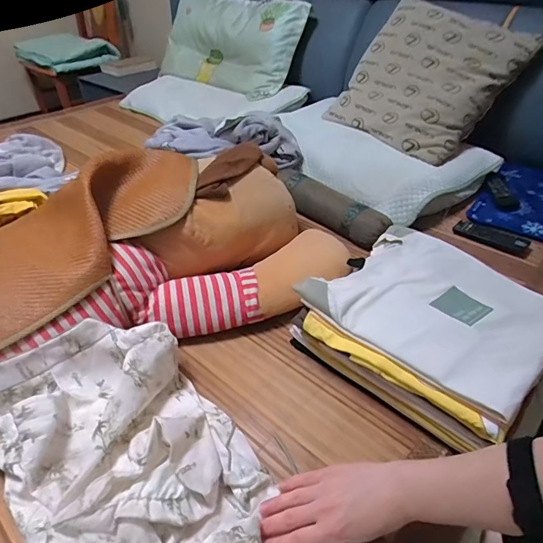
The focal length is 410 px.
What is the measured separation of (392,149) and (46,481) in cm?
106.1

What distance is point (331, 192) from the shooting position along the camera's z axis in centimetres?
95.7

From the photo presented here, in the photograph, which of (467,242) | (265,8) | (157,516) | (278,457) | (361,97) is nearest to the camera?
(157,516)

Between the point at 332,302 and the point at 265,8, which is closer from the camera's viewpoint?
the point at 332,302

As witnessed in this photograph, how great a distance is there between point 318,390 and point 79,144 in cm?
132.4

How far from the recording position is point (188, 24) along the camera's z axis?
1.84m

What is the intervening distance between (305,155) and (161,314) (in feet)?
2.32

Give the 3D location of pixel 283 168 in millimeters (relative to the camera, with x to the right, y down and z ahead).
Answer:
(32, -278, 1118)

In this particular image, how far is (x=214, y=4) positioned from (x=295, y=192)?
1.19m

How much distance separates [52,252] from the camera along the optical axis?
0.64 m

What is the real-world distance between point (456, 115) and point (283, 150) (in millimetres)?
449

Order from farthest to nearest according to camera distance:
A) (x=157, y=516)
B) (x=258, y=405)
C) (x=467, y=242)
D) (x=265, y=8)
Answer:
(x=265, y=8) > (x=467, y=242) > (x=258, y=405) > (x=157, y=516)

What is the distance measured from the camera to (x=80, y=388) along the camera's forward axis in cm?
57.7

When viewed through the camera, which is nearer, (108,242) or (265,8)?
(108,242)

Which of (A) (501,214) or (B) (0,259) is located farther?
(A) (501,214)

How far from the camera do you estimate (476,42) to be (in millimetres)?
1084

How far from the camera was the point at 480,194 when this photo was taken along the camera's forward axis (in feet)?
3.50

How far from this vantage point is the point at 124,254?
671mm

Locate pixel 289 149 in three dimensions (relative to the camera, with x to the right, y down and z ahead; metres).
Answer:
(0.050, -0.333, 1.134)

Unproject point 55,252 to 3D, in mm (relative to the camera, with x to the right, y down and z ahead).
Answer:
(-330, -28, 639)

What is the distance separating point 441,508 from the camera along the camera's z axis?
37.2cm

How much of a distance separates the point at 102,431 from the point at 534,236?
0.93 m

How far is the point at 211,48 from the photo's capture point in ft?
5.74
